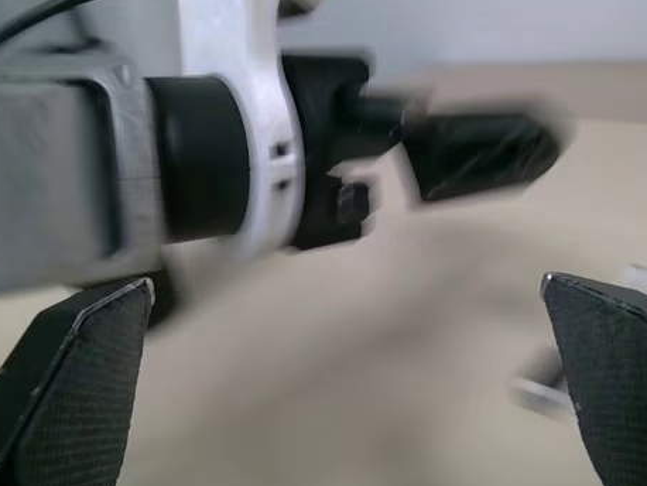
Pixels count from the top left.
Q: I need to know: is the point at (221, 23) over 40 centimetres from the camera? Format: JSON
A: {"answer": false}
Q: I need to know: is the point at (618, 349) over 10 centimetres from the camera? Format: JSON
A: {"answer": false}
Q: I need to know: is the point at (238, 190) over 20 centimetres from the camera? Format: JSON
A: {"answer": false}
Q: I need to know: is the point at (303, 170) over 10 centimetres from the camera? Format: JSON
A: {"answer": true}
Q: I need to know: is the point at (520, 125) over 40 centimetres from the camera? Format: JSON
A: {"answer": false}
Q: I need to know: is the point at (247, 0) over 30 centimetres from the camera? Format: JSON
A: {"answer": false}
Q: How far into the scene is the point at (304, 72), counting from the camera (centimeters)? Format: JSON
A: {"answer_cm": 16.1}
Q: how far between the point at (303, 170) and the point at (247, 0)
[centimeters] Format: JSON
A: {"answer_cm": 4.6}
